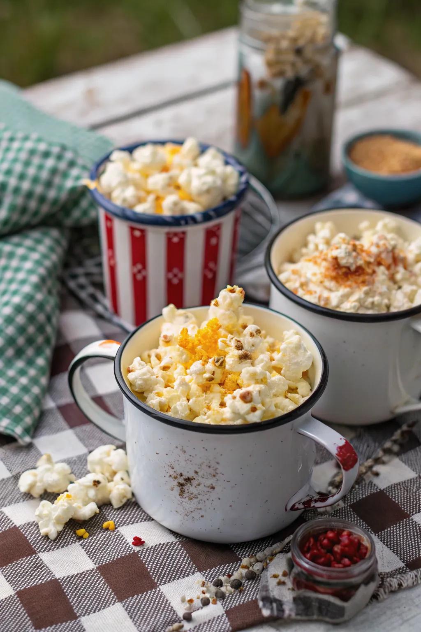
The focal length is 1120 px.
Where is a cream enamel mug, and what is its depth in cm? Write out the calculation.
Position in the image: (215, 454)
Opposite edges: (71, 391), (344, 494)
Size in pixels = sqrt((344 - 71)^2 + (494 - 391)^2) = 292 px
True size ≈ 12.8 cm
Distance from the camera = focal length * true size / size in pixels = 1120 * 12.8 / 292 = 49.1 cm
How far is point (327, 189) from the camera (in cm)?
74.3
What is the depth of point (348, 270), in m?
0.55
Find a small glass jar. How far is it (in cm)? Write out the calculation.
Position in the image: (330, 577)
Opposite edges: (296, 531), (369, 599)
Size in pixels = sqrt((369 - 296)^2 + (599 - 531)^2) = 100 px
True size ≈ 4.2 cm
Distance from the camera = focal length * true size / size in pixels = 1120 * 4.2 / 100 = 47.0 cm
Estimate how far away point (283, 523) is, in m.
0.51
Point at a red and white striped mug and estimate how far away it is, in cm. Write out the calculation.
Position in the image: (166, 250)
Opposite edges: (105, 279), (239, 216)
Size in pixels = sqrt((239 - 105)^2 + (279 - 216)^2) = 148 px
True size ≈ 8.0 cm
Distance from the camera = focal length * true size / size in pixels = 1120 * 8.0 / 148 = 60.5 cm
